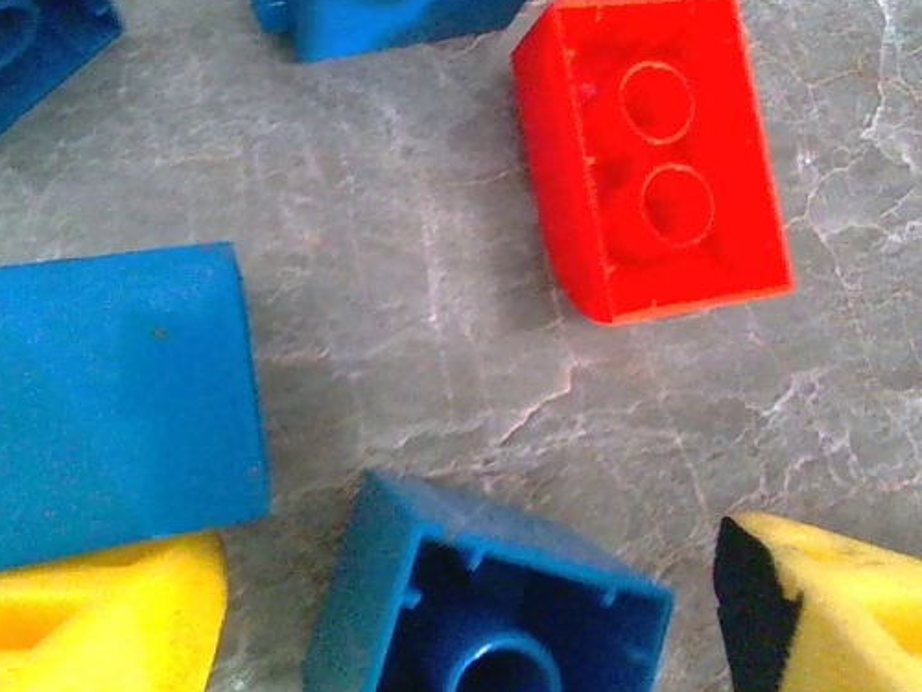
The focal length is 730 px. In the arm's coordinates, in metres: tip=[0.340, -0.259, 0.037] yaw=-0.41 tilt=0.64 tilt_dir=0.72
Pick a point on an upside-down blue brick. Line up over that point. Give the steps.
Upside-down blue brick: pixel (493, 644)
Spot straight below the gripper: (464, 554)
Offset right in the picture ~ 0.000 m
Offset up in the picture ~ -0.007 m
Picture right, in the arm's axes = (cos(yaw), sin(yaw)) = (cos(-0.41), sin(-0.41)) = (0.917, -0.399)
Picture up, in the arm's axes = (-sin(yaw), cos(yaw)) = (0.399, 0.917)
Move = offset right * picture right + offset up * picture up = 0.000 * (0.917, -0.399) + (-0.007) * (0.399, 0.917) = (-0.003, -0.006) m
New position = tip + move = (0.340, -0.259) + (-0.003, -0.006) = (0.337, -0.265) m
Distance to move = sqrt((-0.003)**2 + (-0.006)**2) = 0.007 m
Lined up before the move (within 0.02 m)? 0.007 < 0.02, so yes
